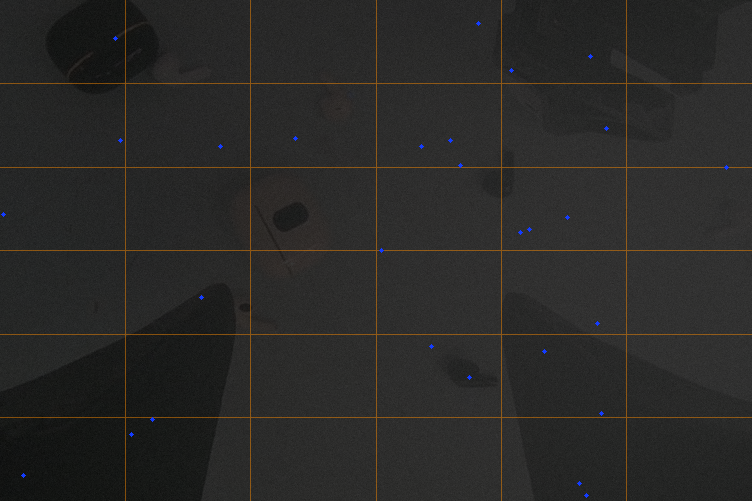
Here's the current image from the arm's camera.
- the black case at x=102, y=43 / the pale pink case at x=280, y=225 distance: 13 centimetres
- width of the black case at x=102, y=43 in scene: 5 centimetres
